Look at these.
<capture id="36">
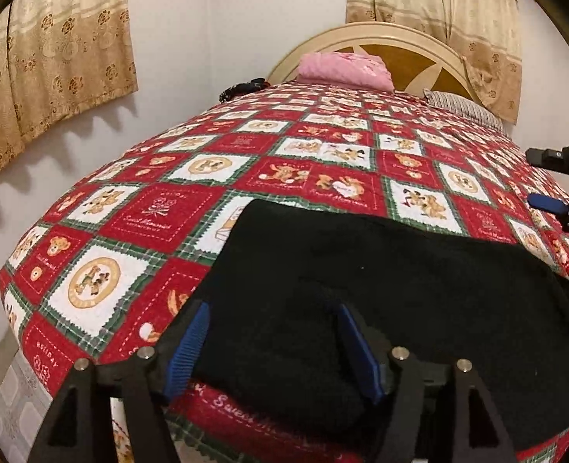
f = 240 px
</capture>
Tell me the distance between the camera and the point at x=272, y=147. approx. 34.0 cm
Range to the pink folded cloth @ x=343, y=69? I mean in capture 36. approx. 115.4 cm
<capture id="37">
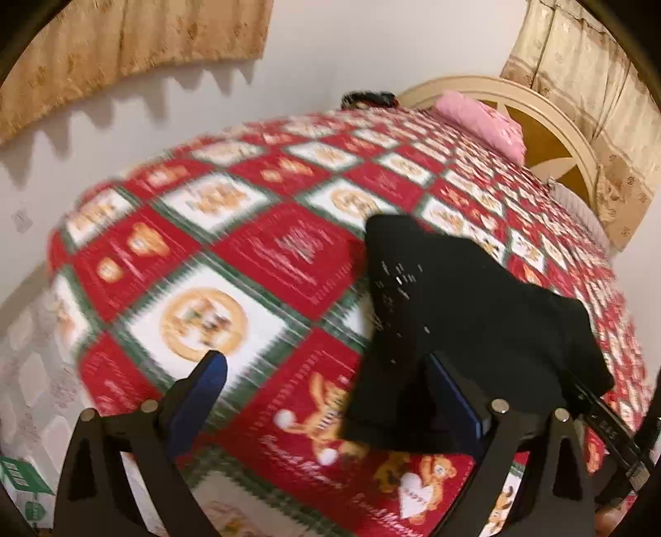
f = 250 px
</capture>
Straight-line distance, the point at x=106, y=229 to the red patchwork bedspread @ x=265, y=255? approx. 17.0 cm
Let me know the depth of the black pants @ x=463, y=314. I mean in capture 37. approx. 16.0 cm
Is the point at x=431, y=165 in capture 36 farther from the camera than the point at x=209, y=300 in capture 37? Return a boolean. true
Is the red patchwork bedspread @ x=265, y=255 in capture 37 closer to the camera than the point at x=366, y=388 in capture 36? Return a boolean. false
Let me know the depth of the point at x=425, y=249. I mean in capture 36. approx. 15.2 cm
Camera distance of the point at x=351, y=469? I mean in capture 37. approx. 11.3 cm
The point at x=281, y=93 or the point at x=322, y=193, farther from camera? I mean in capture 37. the point at x=281, y=93
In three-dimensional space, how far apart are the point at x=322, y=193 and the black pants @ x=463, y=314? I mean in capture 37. approx. 19.4 cm
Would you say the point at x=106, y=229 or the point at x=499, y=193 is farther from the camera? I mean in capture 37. the point at x=499, y=193
